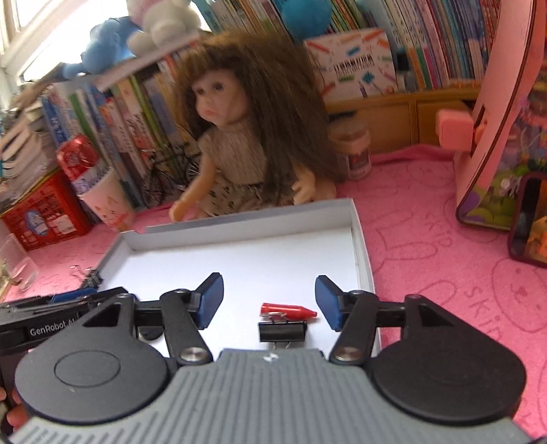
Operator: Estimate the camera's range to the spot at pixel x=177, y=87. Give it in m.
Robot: 0.278
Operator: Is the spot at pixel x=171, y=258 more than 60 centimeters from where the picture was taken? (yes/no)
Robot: no
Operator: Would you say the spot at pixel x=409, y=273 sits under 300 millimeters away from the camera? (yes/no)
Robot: yes
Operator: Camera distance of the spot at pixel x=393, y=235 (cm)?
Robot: 24.0
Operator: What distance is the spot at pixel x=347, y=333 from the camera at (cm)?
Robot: 6.7
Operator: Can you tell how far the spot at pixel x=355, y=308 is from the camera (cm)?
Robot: 8.2
